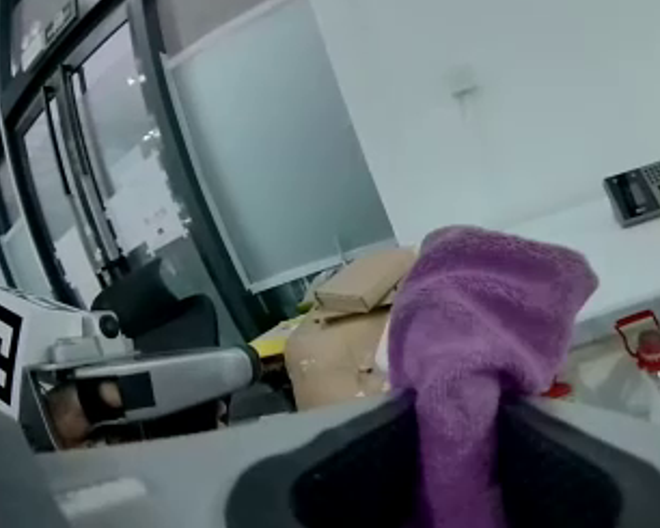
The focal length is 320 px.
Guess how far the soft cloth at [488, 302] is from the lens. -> 9.8 centimetres
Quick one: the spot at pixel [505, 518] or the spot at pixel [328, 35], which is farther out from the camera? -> The spot at pixel [328, 35]
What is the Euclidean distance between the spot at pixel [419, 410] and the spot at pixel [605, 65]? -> 119.0 centimetres
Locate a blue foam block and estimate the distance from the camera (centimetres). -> I can't answer that: there isn't a blue foam block in the photo.
